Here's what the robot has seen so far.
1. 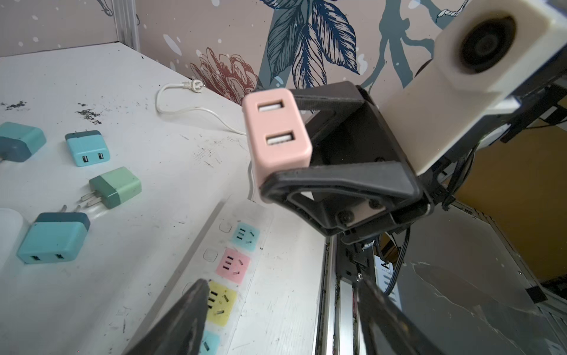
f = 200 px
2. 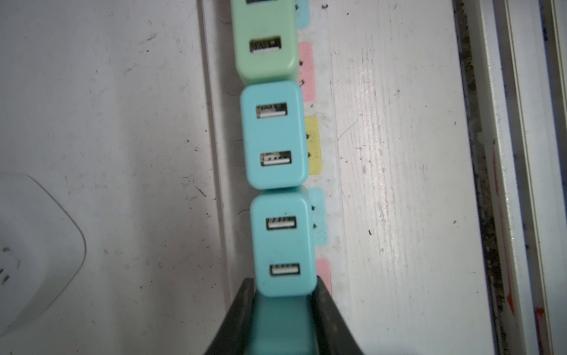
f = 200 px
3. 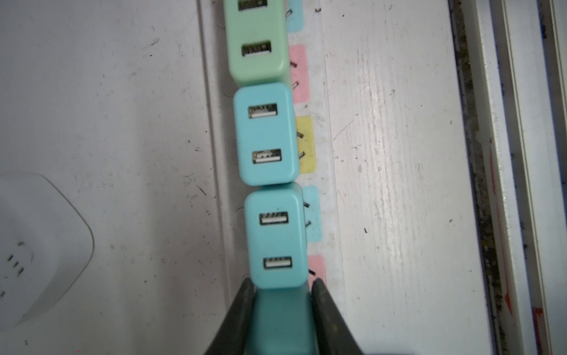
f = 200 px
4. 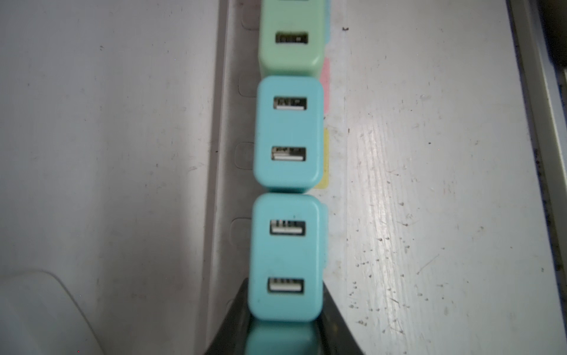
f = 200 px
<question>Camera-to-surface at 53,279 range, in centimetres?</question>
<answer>Approximately 14.4 centimeters.</answer>
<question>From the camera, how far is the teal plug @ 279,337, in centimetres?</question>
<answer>Approximately 6.2 centimeters.</answer>
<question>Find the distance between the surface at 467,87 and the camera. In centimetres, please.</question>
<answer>Roughly 15.1 centimeters.</answer>
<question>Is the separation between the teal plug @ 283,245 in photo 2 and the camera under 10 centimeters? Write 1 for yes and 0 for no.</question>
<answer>1</answer>
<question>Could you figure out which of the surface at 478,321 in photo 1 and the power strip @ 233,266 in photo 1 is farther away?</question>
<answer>The surface at 478,321 in photo 1 is further away.</answer>
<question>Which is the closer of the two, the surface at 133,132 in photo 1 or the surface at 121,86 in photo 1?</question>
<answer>The surface at 133,132 in photo 1 is nearer the lens.</answer>
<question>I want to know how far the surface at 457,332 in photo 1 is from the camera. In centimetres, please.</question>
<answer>The surface at 457,332 in photo 1 sits about 33.4 centimeters away.</answer>
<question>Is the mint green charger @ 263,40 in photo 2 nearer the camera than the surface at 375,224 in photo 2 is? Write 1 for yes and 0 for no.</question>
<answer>1</answer>
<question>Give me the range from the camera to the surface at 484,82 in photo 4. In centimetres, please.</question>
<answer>Roughly 15.1 centimeters.</answer>
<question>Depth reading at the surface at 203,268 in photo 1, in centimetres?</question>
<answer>Around 23.8 centimeters.</answer>
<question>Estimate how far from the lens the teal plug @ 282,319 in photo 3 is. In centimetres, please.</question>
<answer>Depth: 7.4 centimeters.</answer>
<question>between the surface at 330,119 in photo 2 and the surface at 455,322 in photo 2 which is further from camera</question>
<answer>The surface at 455,322 in photo 2 is further away.</answer>
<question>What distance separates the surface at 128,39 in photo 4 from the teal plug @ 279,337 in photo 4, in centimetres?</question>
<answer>Best guess: 21.7 centimeters.</answer>
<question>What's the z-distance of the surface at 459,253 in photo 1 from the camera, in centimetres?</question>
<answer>Estimated at 48.1 centimeters.</answer>
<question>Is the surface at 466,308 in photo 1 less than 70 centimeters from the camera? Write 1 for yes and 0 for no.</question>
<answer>1</answer>
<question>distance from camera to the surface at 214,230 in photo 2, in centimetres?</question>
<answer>Depth: 16.0 centimeters.</answer>
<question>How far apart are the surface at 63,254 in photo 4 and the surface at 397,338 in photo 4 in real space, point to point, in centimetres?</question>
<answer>Looks like 24.3 centimeters.</answer>
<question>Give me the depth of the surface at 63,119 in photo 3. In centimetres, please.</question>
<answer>Around 17.6 centimeters.</answer>
